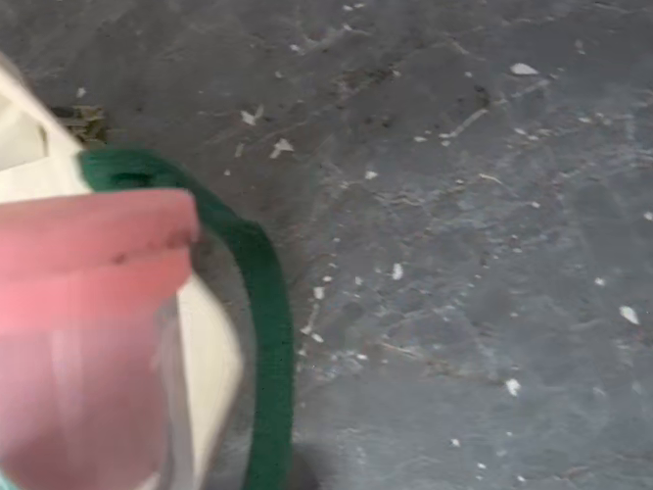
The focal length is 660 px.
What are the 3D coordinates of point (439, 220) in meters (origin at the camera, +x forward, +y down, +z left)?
(0.342, -0.012, -0.047)

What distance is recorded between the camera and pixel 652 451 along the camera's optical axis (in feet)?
1.047

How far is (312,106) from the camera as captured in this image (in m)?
0.360

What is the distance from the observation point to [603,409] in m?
0.324

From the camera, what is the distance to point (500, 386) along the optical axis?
1.080ft

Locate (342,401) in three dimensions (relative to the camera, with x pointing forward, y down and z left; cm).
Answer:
(33.8, 6.8, -0.3)

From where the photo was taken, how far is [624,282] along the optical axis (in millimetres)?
328

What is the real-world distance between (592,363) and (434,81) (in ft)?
0.430

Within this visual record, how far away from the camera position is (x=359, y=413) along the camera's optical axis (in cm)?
33.7

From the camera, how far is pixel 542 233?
334 mm

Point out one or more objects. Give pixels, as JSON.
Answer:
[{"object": "pink hourglass", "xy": [33, 376]}]

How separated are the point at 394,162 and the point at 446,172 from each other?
0.024 m

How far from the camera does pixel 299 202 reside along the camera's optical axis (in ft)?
1.163
